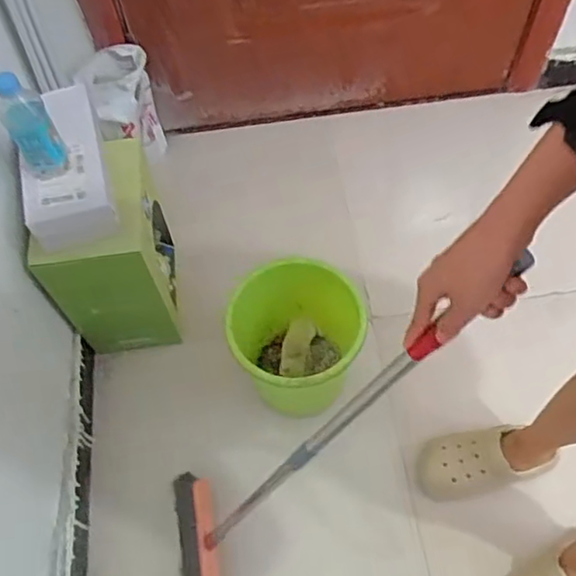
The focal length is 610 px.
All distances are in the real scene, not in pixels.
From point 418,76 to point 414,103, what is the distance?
8.1cm

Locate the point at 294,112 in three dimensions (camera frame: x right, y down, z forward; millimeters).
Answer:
(17, -461, 1611)

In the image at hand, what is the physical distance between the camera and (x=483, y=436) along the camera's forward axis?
1.107 m

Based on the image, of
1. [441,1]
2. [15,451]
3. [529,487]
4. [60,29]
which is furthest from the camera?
[441,1]

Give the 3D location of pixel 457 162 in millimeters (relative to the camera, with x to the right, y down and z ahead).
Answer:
(437, -323, 1578)

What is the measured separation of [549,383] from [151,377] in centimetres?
83.4

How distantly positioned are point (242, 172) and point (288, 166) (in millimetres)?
127

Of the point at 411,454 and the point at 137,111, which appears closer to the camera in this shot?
the point at 411,454

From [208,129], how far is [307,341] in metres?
0.684

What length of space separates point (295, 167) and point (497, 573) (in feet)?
3.350

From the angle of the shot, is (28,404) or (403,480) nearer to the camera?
(28,404)

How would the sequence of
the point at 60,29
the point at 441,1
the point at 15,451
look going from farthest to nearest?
the point at 441,1 > the point at 60,29 > the point at 15,451

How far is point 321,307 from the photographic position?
1.234 meters

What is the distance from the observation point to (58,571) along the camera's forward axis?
0.990 metres

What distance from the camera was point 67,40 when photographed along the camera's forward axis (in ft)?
4.163

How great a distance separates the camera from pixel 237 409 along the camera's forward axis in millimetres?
1255

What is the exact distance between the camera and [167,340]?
1.306 meters

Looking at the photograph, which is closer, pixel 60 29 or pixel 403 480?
pixel 403 480

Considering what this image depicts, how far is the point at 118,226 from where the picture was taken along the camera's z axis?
960 millimetres

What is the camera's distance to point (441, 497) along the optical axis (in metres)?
1.104

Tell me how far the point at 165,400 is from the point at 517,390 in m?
0.737

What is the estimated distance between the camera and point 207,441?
1.205 meters

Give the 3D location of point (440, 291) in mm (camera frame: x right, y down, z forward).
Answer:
(123, 3, 492)
